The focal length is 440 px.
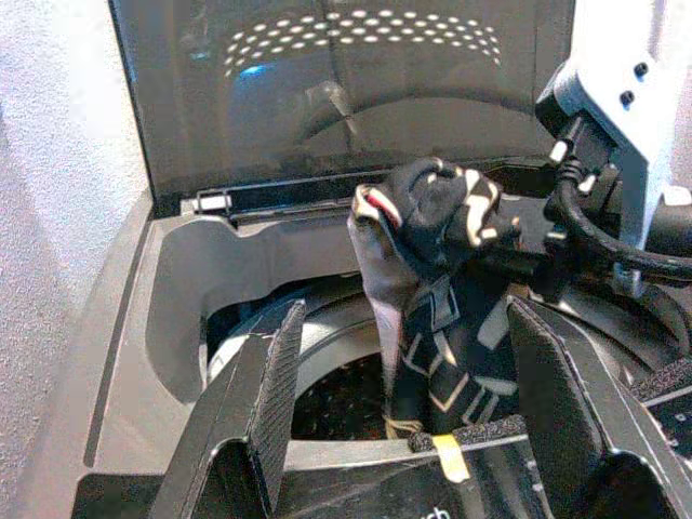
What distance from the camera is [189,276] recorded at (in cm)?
36.4

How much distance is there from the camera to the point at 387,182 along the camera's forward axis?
0.230 m

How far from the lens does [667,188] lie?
177 millimetres

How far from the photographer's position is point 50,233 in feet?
1.735

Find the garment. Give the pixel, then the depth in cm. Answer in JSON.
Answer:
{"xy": [439, 210], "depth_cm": 21.1}

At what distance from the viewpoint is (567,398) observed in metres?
0.077

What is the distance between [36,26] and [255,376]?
1.861 ft

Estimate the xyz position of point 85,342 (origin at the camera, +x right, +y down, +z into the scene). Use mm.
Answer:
(-130, 41, 215)

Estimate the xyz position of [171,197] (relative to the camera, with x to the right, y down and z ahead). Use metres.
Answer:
(-0.163, -0.056, 0.401)

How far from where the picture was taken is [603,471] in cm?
6.7

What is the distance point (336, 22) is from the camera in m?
0.403

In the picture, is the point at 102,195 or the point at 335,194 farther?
the point at 102,195

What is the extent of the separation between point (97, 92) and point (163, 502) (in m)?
0.563

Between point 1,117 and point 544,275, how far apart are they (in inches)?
22.28

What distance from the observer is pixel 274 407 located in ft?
0.263

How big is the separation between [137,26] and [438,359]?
0.346m

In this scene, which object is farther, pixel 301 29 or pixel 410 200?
pixel 301 29

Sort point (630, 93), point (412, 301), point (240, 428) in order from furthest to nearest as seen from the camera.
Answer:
point (412, 301), point (630, 93), point (240, 428)
